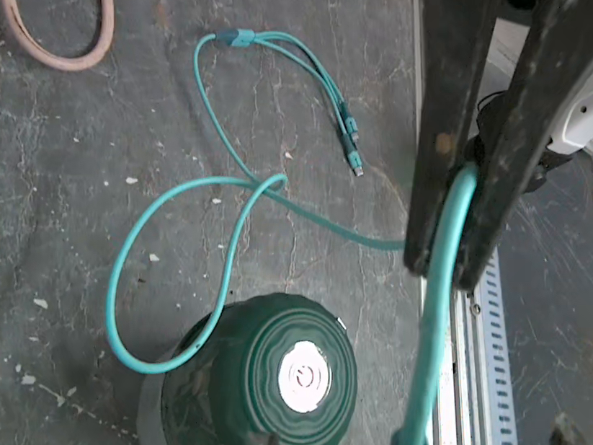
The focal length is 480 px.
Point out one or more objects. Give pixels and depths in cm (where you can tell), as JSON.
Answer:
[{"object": "teal cable", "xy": [444, 254]}, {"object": "dark green meat grinder", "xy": [260, 389], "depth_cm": 22.7}]

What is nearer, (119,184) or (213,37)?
(119,184)

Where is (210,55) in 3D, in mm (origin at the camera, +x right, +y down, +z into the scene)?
(-65, -129, 416)

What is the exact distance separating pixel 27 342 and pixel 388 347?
0.249m

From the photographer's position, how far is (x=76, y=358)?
1.001 ft

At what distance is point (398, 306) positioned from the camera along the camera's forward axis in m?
0.438

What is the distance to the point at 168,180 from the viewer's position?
14.36 inches

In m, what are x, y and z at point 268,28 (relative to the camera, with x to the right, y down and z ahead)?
(-0.022, -0.170, 0.461)

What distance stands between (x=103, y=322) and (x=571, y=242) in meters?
0.606

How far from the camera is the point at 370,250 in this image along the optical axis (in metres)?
0.441

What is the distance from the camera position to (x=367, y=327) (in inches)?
16.22

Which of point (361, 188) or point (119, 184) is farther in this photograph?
point (361, 188)

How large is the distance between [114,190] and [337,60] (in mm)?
259

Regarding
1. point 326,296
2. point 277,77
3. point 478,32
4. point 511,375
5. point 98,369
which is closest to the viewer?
point 478,32

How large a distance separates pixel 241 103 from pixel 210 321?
210 millimetres

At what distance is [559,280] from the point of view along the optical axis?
59.4 cm

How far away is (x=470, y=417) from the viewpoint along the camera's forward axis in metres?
0.438

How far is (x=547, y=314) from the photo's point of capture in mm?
555
